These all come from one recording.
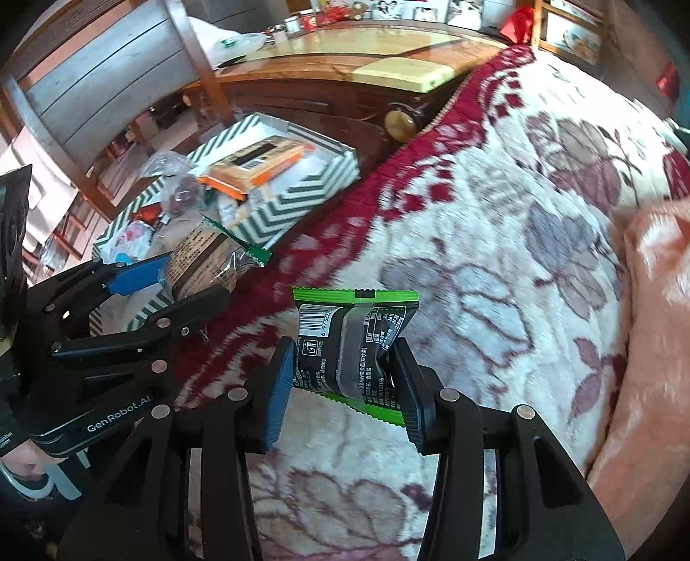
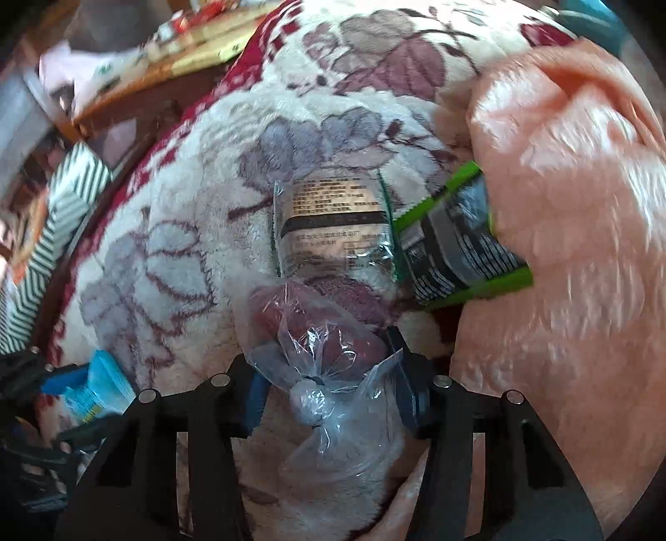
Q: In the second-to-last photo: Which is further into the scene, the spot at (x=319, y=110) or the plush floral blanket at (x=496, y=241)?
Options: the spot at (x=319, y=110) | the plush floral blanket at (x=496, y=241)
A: the spot at (x=319, y=110)
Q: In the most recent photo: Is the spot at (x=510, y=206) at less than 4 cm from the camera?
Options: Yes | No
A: No
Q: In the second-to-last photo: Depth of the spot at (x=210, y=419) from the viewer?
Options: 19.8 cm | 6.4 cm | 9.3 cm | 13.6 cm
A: 6.4 cm
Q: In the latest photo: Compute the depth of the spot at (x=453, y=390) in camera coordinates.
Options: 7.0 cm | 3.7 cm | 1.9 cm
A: 7.0 cm
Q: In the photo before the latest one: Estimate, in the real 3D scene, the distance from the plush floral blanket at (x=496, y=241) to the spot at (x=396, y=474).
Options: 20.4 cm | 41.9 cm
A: 20.4 cm
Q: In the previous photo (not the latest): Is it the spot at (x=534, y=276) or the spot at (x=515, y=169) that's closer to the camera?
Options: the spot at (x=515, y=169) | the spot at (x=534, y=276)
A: the spot at (x=534, y=276)
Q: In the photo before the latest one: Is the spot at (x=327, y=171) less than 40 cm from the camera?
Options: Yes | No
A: Yes
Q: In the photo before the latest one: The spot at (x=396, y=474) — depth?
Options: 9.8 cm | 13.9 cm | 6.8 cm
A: 13.9 cm
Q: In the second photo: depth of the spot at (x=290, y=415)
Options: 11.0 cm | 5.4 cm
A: 11.0 cm
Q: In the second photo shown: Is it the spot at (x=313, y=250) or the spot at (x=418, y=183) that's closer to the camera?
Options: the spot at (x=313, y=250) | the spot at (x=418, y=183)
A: the spot at (x=313, y=250)
